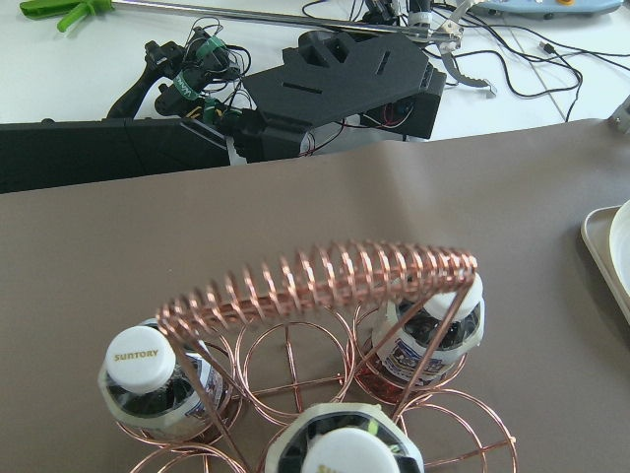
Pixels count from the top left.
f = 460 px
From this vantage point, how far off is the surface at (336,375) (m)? 0.426
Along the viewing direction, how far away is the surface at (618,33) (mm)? 868
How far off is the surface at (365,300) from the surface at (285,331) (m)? 0.288
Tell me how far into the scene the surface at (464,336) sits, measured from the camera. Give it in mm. 279
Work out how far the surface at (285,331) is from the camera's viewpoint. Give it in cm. 44.4
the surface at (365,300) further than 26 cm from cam Nope
